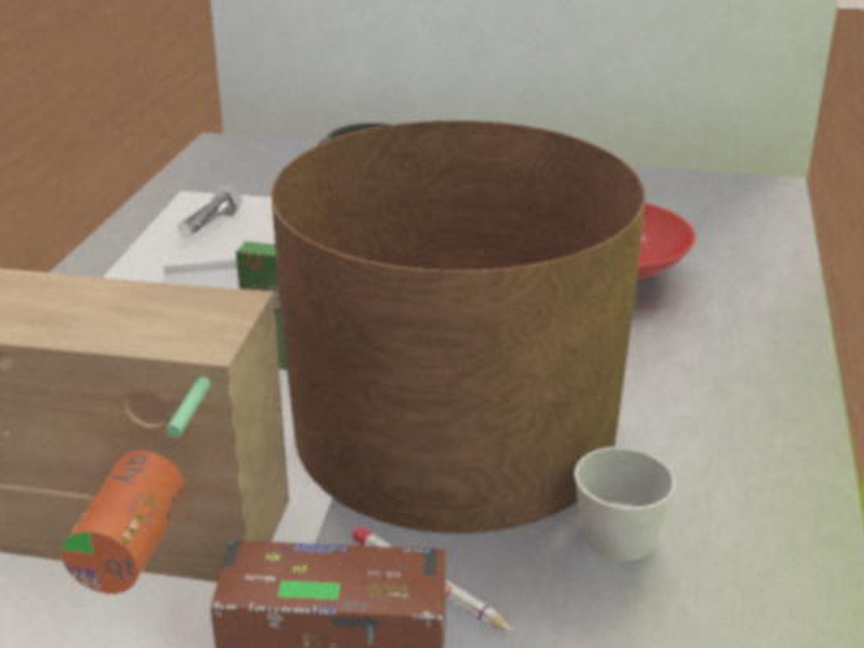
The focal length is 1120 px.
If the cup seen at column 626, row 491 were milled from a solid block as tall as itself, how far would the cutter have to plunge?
3.5 cm
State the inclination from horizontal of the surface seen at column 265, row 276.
90 deg
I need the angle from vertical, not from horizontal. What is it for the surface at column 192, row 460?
0 deg
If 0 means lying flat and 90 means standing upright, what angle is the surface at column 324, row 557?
0 deg
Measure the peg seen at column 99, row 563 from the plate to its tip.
6.3 cm
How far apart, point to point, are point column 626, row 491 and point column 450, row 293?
18.1 cm
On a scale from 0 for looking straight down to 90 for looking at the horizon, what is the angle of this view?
59 deg
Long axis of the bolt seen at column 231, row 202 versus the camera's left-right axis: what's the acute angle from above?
66 deg
